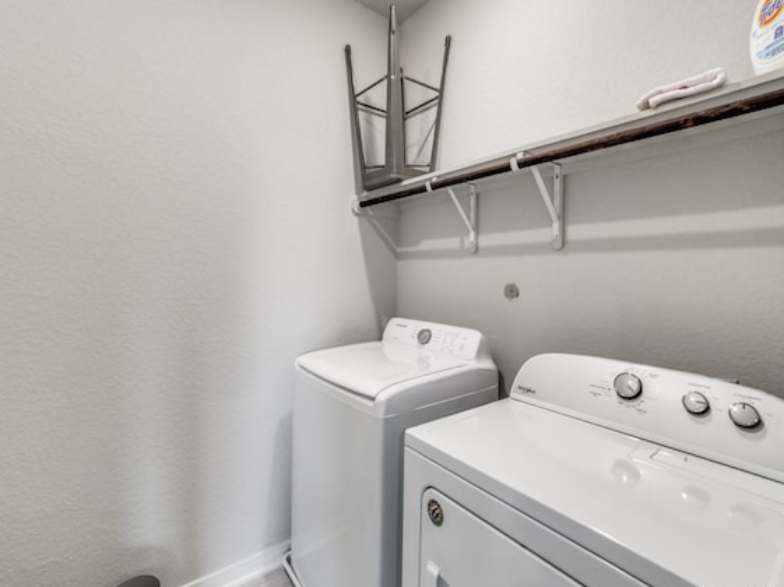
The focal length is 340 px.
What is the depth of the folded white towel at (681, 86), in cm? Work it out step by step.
Edges: (636, 104), (726, 75)
True size ≈ 23.9 cm
Size in the image = √((726 - 636)² + (104 - 75)²) = 95 px
Distance from the camera = focal length · true size / size in the image = 340 · 23.9 / 95 = 85.5 cm
